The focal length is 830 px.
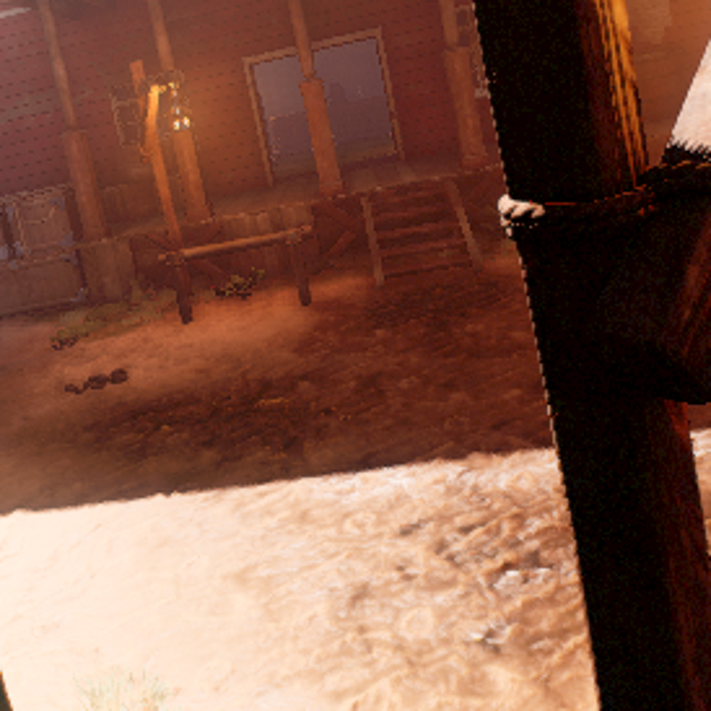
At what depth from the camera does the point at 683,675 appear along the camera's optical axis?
4.97ft

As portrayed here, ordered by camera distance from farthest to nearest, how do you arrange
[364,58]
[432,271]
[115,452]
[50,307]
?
1. [364,58]
2. [50,307]
3. [432,271]
4. [115,452]

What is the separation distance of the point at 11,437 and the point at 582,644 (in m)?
5.32

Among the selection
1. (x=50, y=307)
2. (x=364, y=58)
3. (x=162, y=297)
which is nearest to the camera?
(x=162, y=297)

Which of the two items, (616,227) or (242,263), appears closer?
(616,227)

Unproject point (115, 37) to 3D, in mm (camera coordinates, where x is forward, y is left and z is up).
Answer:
(13585, 4243, 5642)

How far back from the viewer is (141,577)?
491cm

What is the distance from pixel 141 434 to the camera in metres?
7.04

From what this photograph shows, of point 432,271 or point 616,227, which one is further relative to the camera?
point 432,271

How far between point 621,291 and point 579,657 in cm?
305

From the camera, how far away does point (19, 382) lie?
355 inches

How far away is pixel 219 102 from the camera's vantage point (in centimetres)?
1400

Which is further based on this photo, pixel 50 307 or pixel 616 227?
pixel 50 307

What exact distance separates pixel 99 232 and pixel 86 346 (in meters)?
2.58

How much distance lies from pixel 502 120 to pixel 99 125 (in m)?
14.2

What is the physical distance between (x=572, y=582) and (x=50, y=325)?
8986 millimetres

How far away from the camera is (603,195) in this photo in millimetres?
1236

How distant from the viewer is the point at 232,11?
13507 mm

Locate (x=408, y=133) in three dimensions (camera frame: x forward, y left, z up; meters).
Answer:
(14.24, -0.87, 3.87)

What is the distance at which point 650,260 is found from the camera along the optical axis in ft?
4.06

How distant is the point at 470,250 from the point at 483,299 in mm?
1340

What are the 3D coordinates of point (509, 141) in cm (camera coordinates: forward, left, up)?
(129, -23, 33)

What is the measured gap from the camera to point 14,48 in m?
13.6
